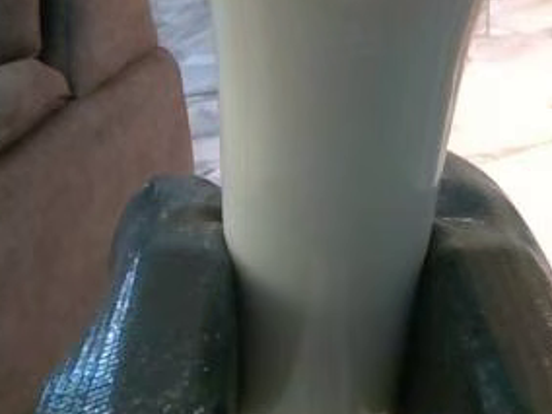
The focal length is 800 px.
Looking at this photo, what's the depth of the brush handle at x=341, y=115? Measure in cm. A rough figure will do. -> 6cm or so.
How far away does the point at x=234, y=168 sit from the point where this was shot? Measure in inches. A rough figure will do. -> It's roughly 3in from the lens.
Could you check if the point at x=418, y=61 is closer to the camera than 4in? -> Yes.
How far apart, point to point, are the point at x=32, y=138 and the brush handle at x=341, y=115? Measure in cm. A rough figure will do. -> Approximately 91cm.
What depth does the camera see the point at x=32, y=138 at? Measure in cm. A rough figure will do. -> About 92cm.
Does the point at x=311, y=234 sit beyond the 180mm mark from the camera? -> No.
